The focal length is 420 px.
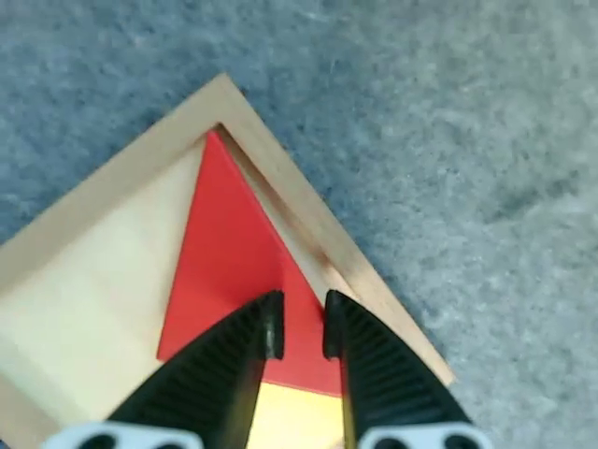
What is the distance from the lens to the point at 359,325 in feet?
0.358

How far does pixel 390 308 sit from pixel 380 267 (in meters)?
0.014

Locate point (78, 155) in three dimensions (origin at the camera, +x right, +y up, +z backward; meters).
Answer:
(-0.069, 0.021, -0.127)

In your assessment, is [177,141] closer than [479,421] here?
Yes

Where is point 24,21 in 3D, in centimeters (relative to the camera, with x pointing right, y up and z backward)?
(-8.2, 5.8, -11.9)

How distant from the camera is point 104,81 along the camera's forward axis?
12.4 centimetres

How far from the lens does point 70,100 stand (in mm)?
124

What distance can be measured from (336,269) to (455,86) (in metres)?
0.069

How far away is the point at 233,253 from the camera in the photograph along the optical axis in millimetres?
123

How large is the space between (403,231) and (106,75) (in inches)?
4.05

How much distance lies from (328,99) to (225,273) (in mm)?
62

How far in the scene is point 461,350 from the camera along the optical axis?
0.149 meters

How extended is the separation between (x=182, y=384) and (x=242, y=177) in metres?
0.062

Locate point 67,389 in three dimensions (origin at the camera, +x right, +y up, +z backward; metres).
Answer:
(-0.078, -0.053, -0.136)

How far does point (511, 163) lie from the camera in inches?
5.51

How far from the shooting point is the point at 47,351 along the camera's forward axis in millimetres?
133

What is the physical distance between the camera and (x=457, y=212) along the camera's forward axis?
14.1 centimetres

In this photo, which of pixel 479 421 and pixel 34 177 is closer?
pixel 34 177

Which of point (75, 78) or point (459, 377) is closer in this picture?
point (75, 78)

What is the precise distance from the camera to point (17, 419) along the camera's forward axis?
0.129 metres

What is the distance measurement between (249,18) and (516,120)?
9.0cm
